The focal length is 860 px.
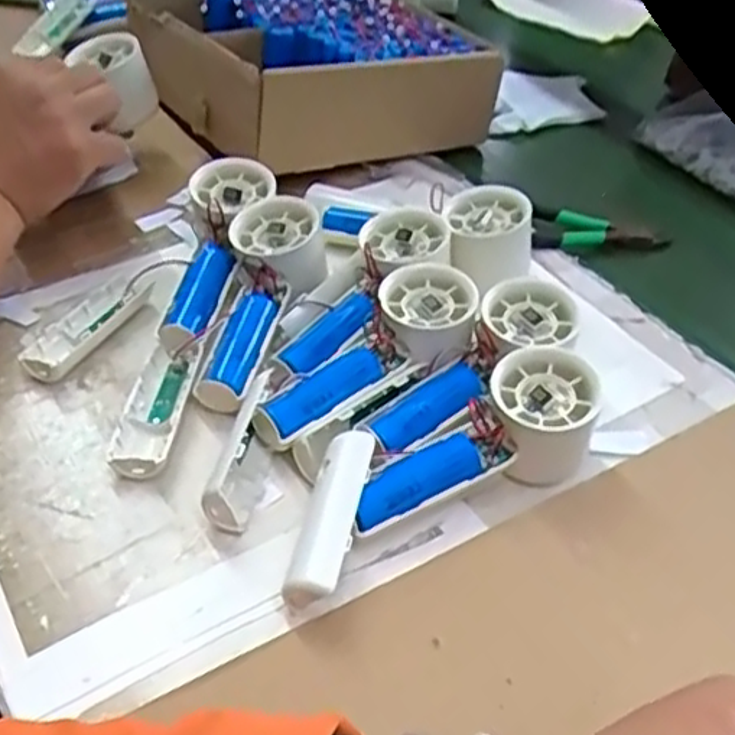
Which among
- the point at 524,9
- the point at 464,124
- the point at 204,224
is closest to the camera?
the point at 204,224

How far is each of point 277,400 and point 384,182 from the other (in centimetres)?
28.6

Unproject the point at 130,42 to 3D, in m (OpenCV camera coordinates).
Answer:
(-0.178, -0.244, 0.647)

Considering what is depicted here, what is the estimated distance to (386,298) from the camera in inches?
20.05

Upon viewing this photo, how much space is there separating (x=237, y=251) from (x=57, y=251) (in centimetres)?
15.5

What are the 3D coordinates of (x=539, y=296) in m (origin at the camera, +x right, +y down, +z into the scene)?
(0.101, -0.042, 0.512)

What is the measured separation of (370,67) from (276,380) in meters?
0.286

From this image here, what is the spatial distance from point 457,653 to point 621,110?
0.599 meters

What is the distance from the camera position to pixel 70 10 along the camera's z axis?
825 mm

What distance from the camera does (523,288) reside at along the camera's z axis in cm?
51.1

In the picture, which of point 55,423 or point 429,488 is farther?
point 55,423

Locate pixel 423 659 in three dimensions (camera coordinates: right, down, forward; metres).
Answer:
(0.025, 0.132, 0.389)

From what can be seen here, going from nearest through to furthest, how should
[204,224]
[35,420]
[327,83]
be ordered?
[35,420], [204,224], [327,83]

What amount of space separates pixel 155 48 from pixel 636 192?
0.407 metres

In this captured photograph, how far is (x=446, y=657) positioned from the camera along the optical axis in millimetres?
392

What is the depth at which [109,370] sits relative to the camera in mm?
523

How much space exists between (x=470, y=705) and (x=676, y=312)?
0.341m

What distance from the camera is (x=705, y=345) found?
57.2 centimetres

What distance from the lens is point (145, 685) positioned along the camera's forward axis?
14.78 inches

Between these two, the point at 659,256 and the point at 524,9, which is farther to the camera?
the point at 524,9

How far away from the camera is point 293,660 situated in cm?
38.8

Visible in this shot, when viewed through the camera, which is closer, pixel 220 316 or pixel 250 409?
pixel 250 409

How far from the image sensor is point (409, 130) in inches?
27.99
